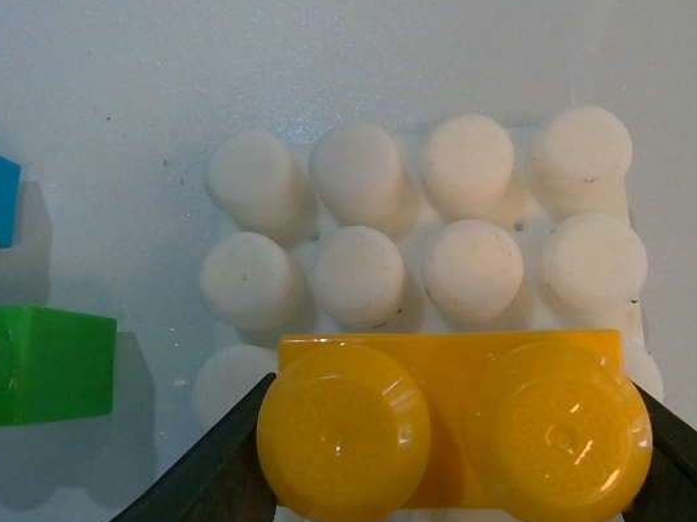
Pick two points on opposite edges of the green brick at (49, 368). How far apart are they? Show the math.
Actual size ≈ 3.0 cm
Edges: (49, 308), (49, 422)
Size in pixels = 422 − 308 = 114 px
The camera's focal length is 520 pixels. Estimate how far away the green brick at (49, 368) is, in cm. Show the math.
Distance from the camera = focal length × actual size ÷ size in pixels = 520 × 3.0 ÷ 114 = 13.7 cm
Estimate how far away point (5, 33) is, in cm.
20.2
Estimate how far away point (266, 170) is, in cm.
14.6
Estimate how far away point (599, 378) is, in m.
0.07
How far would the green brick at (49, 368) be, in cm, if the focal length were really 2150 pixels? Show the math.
Distance from the camera = focal length × actual size ÷ size in pixels = 2150 × 3.0 ÷ 114 = 56.6 cm
